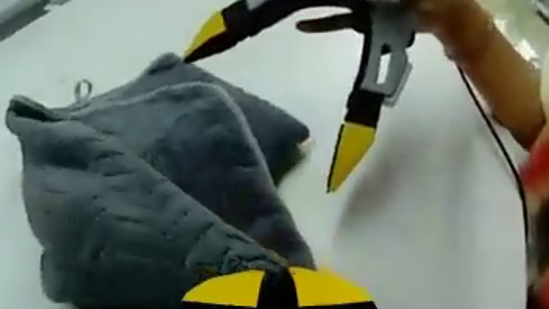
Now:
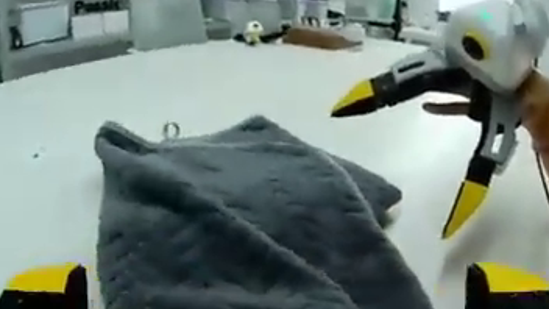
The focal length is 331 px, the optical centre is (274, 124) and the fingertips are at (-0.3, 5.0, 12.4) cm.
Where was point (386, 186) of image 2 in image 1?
[289, 123]
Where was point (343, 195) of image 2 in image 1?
[235, 146]
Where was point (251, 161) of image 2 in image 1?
[154, 116]
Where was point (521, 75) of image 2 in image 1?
out of view
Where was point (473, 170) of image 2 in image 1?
[353, 108]
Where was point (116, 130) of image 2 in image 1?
[24, 103]
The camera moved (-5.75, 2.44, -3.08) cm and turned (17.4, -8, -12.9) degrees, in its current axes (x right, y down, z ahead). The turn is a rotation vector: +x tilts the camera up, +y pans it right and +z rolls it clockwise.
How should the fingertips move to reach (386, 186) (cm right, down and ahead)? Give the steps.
Same point in image 1: (289, 123)
Lens distortion: too large to triangulate
Estimated depth: about 30.8 cm
Right of the camera: about 10.9 cm
Down from the camera: about 6.1 cm
From the fingertips = (right, down, depth) - fingertips = (10.9, 6.1, 30.8) - (-0.3, 5.0, 12.4) = (11.2, 1.1, 18.4) cm
Would the fingertips close on that exact spot? no
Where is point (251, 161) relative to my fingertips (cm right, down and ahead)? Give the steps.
Same point in image 1: (154, 116)
Lens distortion: too large to triangulate
Estimated depth: about 34.5 cm
Right of the camera = (x - centre x) * depth / focal length = (251 - 274) * 34.5 / 331 = -2.4 cm
Down from the camera = (y - centre y) * depth / focal length = (161 - 124) * 34.5 / 331 = 3.9 cm
From the fingertips = (right, down, depth) - fingertips = (-2.4, 3.9, 34.5) - (-0.3, 5.0, 12.4) = (-2.1, -1.1, 22.1) cm
Would the fingertips close on that exact spot? no
